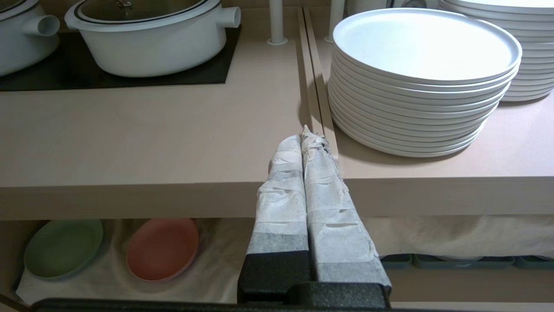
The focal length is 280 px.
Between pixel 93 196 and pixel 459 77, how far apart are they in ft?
1.638

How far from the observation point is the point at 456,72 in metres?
0.317

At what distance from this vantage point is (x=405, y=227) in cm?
62.8

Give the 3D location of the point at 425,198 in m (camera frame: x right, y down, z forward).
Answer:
(0.210, 0.059, 0.396)

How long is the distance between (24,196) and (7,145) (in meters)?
0.122

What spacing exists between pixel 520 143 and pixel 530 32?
158mm

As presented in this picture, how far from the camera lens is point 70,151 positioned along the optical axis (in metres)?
0.436

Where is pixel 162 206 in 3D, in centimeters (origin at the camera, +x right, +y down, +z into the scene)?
(-17.4, 7.3, 41.3)

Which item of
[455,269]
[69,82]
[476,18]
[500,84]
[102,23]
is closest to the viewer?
[500,84]

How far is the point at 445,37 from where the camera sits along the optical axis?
15.35 inches

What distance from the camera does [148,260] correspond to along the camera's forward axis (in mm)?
736

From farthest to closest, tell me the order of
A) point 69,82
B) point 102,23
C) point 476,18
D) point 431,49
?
point 69,82
point 102,23
point 476,18
point 431,49

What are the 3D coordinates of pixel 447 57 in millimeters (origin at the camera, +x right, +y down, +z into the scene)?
(212, -125, 346)

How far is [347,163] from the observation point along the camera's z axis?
392 mm

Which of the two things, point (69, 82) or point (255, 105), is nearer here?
point (255, 105)

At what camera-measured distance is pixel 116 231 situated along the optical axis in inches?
31.64

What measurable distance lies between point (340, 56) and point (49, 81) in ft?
2.070

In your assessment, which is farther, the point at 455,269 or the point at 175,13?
the point at 455,269

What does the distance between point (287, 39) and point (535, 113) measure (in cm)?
53.2

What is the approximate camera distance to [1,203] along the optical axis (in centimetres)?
40.9

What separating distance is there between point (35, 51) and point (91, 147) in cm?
42.0

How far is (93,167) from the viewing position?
406 millimetres

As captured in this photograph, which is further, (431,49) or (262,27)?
(262,27)
